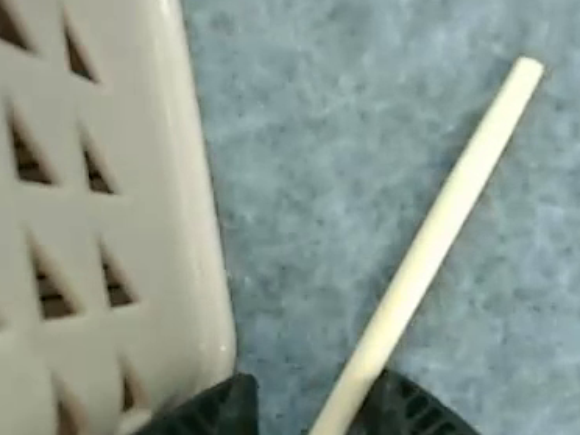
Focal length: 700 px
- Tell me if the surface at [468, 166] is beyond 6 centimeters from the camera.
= Yep.
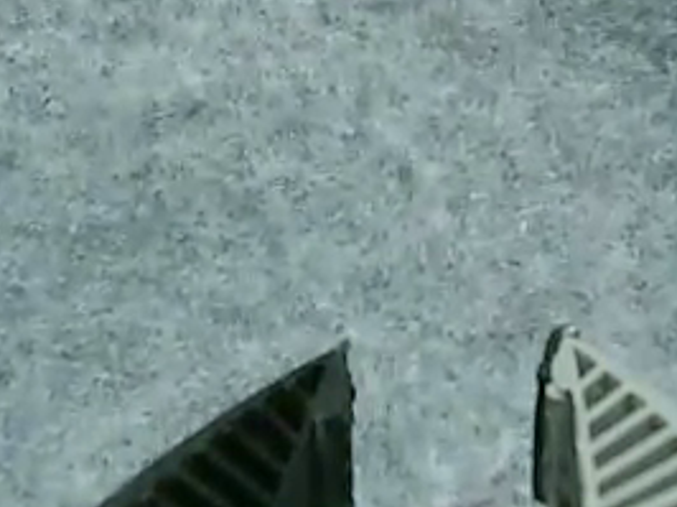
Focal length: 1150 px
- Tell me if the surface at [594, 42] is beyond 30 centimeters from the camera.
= Nope.
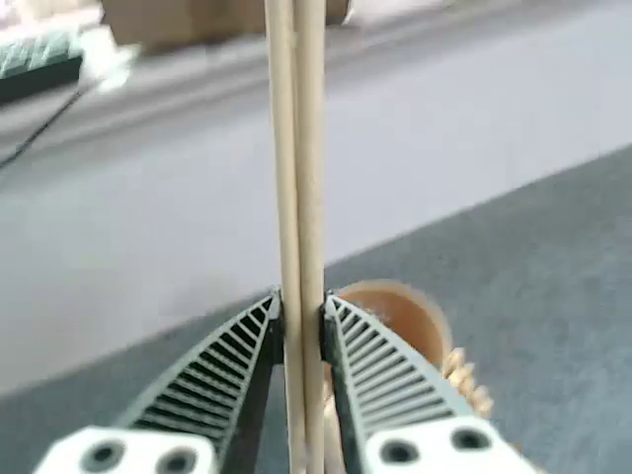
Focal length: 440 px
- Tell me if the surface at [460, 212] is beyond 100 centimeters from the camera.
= Nope.
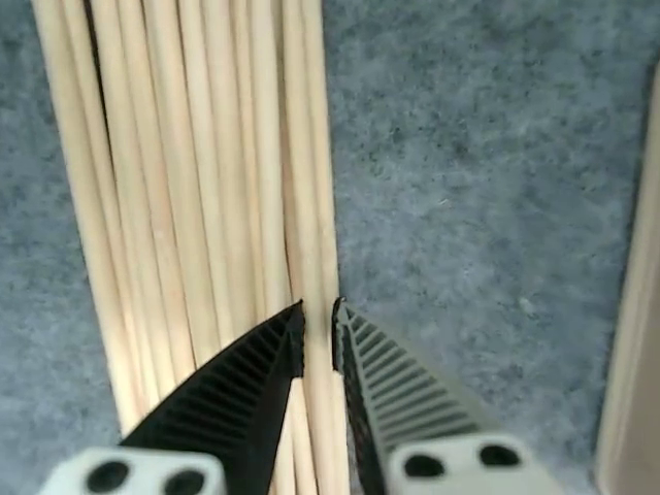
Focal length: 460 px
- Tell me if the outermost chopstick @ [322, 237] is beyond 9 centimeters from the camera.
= Yep.
